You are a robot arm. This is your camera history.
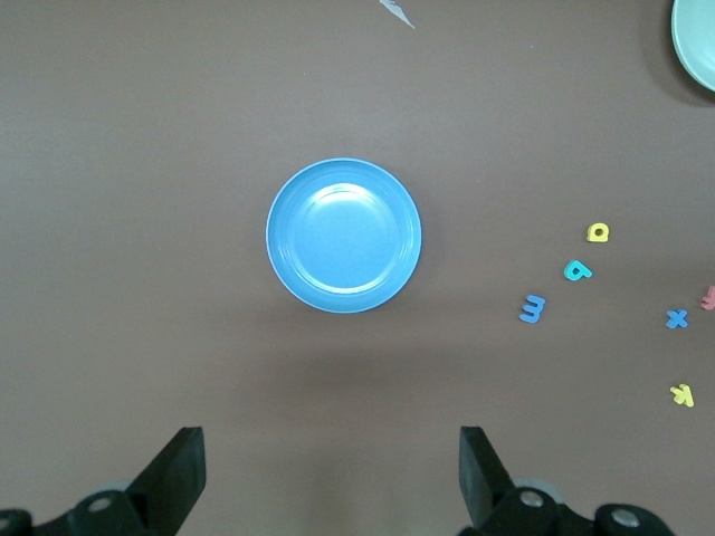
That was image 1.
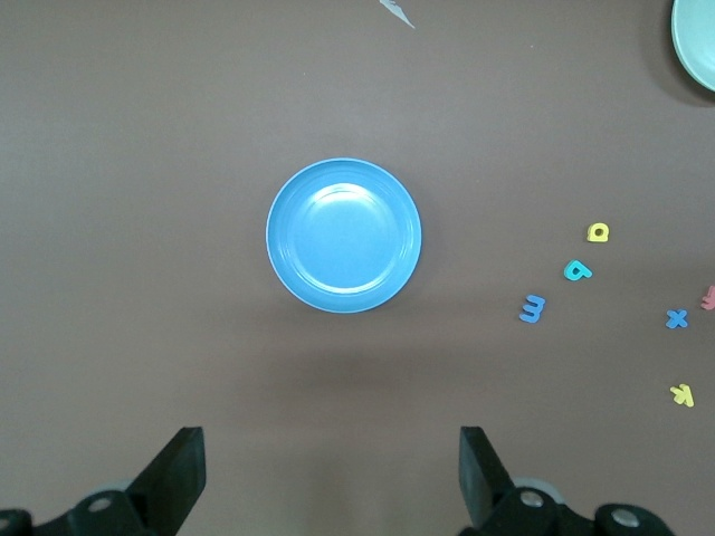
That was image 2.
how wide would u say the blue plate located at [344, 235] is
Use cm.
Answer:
about 19.7 cm
